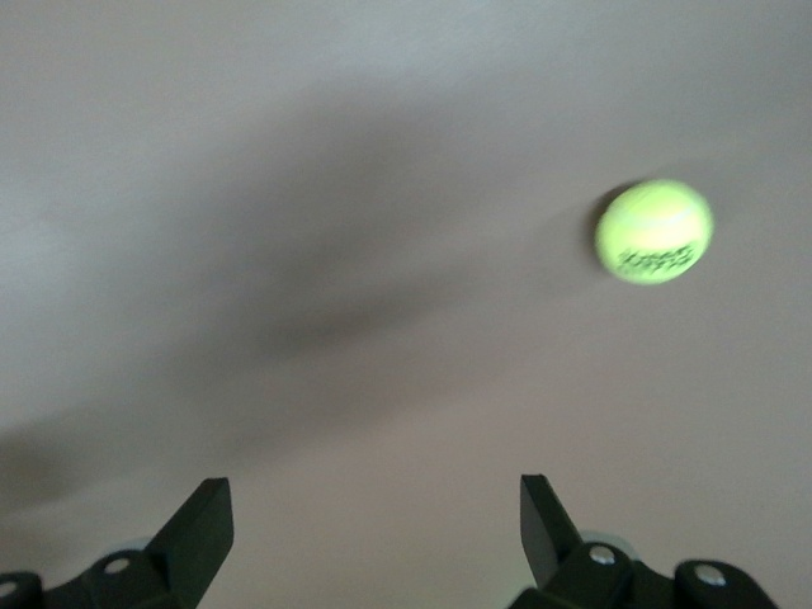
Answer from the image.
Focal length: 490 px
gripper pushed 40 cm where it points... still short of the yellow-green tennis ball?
no
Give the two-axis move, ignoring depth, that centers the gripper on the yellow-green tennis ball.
17.0 cm right, 9.2 cm up
